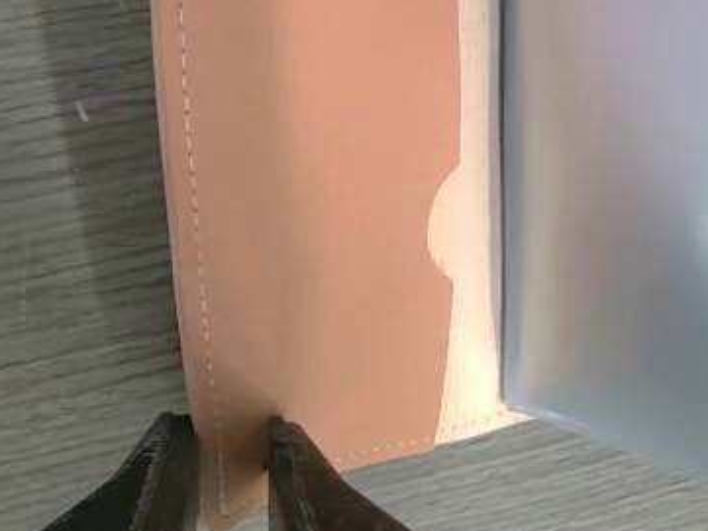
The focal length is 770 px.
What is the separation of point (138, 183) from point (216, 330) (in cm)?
3.7

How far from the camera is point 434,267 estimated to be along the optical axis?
0.158 m

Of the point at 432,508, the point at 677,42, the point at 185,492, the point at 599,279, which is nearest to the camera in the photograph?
the point at 185,492

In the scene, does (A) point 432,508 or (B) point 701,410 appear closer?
(B) point 701,410

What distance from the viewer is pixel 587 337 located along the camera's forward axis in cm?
15.8

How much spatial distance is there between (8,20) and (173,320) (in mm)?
65

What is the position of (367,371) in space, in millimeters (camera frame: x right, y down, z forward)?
(3, 21, 155)

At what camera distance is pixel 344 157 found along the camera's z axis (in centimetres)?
14.2

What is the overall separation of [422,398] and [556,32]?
7.5 cm

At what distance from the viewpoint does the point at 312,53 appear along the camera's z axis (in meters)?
0.136

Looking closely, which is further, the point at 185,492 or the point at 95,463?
the point at 95,463

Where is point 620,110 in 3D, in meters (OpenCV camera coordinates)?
(0.046, -0.026, 0.144)

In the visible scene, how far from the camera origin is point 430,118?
0.150m

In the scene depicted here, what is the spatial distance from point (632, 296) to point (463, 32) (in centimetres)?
5.8

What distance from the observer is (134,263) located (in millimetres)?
152

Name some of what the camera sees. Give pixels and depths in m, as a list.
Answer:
- translucent light blue sleeve [677,165]: 0.139 m

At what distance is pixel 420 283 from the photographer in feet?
0.515

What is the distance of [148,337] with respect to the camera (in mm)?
156
